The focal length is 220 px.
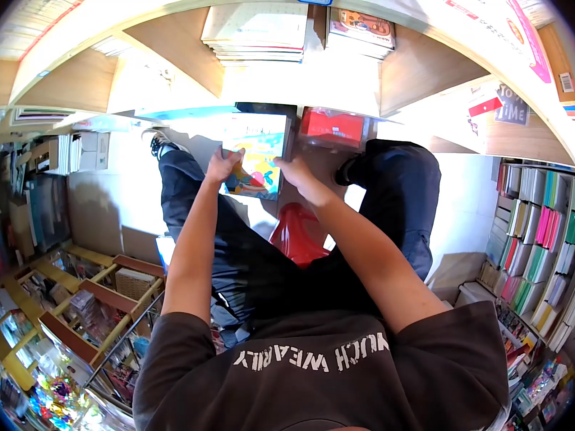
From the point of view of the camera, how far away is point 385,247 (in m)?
0.328

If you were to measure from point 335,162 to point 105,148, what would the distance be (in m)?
1.261

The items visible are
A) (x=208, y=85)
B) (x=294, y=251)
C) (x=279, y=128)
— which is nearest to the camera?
(x=208, y=85)

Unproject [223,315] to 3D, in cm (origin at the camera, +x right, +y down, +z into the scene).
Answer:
(-14.8, 23.2, 46.3)

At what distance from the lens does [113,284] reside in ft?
3.241

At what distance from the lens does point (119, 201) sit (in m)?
1.035

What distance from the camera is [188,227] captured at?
408 millimetres

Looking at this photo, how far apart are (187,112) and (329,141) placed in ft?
1.708

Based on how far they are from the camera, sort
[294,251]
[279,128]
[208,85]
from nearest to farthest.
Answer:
[208,85], [279,128], [294,251]

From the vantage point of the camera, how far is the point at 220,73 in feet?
1.393

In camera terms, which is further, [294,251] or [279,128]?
[294,251]

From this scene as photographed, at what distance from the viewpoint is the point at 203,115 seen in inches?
28.40

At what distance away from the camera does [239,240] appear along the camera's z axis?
0.549 m

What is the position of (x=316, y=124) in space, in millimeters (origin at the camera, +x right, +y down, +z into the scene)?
(97, -300, 685)

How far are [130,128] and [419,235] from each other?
3.656ft

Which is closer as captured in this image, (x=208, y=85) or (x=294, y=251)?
(x=208, y=85)

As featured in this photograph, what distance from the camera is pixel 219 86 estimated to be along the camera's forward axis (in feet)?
1.414

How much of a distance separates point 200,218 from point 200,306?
7.02 inches

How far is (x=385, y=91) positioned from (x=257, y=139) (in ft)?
1.162

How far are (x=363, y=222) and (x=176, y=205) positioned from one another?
51.2 cm

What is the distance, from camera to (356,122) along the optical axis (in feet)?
2.241

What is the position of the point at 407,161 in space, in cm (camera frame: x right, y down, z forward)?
(26.4, -11.8, 42.6)
